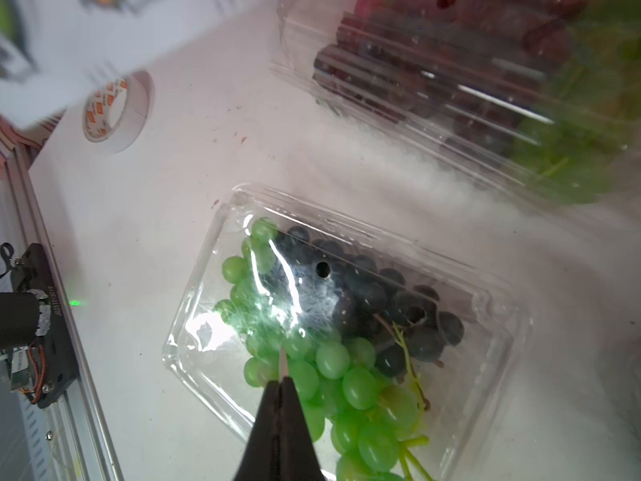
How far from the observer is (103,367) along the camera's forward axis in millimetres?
269

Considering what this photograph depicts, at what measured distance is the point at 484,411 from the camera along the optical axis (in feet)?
0.579

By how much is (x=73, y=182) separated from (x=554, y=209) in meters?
0.520

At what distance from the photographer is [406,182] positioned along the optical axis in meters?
0.209

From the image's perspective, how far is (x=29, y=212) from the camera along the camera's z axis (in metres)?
0.361

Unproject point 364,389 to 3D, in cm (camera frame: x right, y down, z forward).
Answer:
(2.1, 7.2, 14.4)

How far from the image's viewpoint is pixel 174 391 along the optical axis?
0.783 feet

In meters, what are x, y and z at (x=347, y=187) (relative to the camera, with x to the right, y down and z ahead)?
(0.019, -0.039, 0.221)

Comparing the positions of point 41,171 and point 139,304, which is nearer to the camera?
point 139,304

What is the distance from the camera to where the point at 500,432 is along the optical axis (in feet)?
0.567

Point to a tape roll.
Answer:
[117, 110]

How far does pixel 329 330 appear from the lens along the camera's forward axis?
15.8cm

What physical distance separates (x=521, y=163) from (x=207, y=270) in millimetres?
241

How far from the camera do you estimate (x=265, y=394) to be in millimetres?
83

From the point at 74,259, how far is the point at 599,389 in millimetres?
496

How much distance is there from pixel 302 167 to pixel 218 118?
11.7 centimetres

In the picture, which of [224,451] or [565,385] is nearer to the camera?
[565,385]
